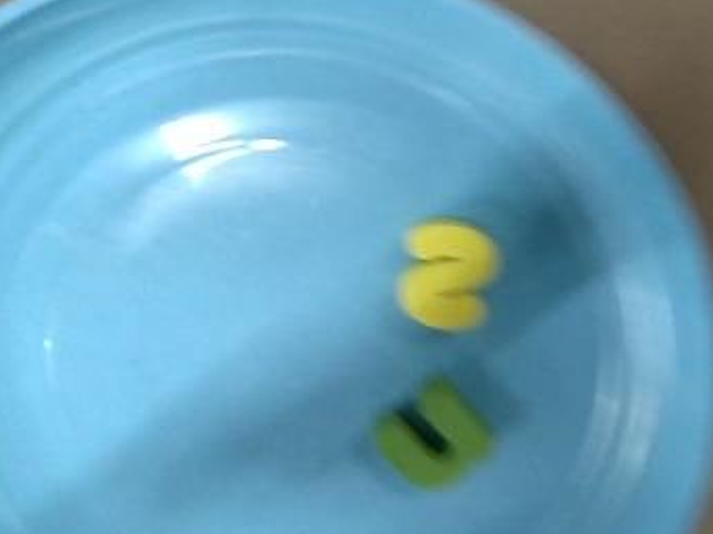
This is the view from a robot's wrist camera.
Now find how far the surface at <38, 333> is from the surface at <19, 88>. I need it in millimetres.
Roughly 57mm
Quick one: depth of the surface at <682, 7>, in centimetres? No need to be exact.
Roughly 17cm
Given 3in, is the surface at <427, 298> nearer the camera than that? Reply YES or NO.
NO
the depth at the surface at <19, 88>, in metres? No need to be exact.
Roughly 0.17m
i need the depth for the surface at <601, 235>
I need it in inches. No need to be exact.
Roughly 7in
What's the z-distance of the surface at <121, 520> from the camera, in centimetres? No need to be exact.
Roughly 21cm
